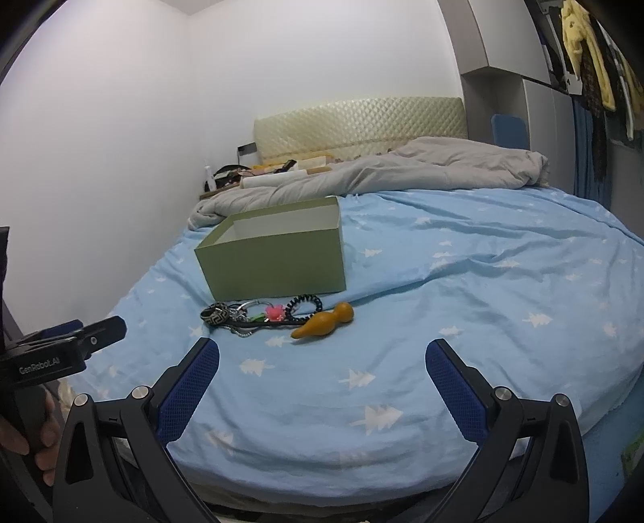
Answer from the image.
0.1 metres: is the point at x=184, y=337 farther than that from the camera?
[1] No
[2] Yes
[2]
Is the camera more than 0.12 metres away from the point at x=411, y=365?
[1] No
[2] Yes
[2]
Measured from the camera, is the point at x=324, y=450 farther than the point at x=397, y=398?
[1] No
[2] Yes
[1]
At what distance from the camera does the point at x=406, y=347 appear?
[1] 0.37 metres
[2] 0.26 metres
[2]
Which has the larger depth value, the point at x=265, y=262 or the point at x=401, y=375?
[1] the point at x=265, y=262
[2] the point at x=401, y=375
[1]
